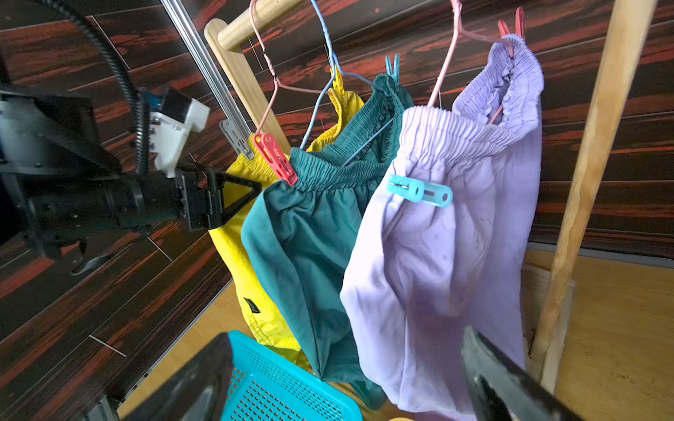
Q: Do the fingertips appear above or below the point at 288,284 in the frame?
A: Below
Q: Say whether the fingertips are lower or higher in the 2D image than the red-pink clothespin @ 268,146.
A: Lower
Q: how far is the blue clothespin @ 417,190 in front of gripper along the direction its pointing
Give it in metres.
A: ~0.075 m
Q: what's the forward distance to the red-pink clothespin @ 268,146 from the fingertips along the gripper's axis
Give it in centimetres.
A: ~16.7 cm
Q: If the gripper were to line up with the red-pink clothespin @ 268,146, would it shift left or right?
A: Left
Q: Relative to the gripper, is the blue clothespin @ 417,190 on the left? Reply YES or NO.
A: NO
